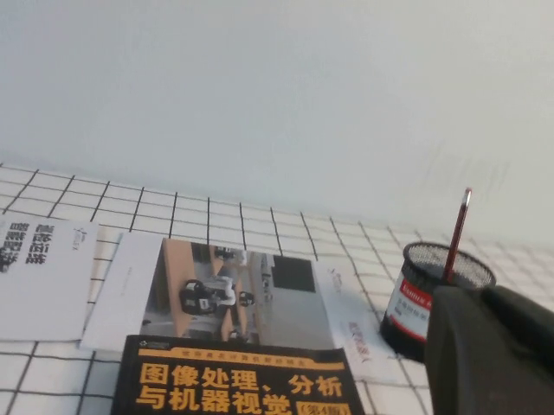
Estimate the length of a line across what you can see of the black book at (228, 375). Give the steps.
Actual size ~ 18.2 cm
Endpoints: (119, 375), (351, 375)
Apparent size = 351 - 119 = 232 px
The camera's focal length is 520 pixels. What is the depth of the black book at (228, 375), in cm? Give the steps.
Distance = focal length * actual size / apparent size = 520 * 18.2 / 232 = 40.8 cm
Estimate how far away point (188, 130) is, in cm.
71.7
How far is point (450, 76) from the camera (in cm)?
70.8
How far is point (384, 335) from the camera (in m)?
0.536
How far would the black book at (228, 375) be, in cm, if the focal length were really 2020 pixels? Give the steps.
Distance = focal length * actual size / apparent size = 2020 * 18.2 / 232 = 158.5 cm
